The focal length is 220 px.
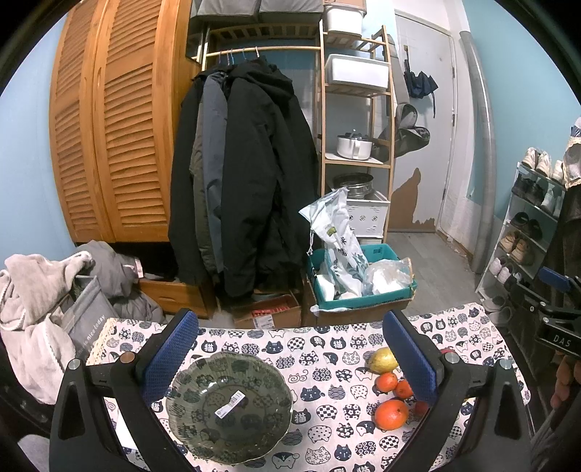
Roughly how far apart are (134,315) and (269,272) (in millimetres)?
619

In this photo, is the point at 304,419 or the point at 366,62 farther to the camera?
the point at 366,62

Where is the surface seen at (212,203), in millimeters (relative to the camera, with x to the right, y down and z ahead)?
(-220, -118, 605)

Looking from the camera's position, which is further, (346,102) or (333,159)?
(346,102)

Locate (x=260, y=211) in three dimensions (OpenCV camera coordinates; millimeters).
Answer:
(-81, -95, 615)

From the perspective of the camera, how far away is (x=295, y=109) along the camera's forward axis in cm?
82.7

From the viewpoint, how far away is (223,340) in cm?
47.7

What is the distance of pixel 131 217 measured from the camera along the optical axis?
705mm

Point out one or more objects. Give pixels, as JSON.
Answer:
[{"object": "glass bowl", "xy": [229, 407]}]

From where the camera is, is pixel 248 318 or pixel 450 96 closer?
pixel 248 318

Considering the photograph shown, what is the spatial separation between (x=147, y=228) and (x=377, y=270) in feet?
2.78

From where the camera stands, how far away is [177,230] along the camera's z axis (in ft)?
2.14

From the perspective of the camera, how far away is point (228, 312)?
3.301 ft

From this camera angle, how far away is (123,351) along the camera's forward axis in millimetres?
397

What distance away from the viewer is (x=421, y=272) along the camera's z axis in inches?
51.13

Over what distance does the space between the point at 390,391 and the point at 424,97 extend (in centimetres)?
188.1

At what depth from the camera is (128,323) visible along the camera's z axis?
47.0cm

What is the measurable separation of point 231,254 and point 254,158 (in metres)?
0.28
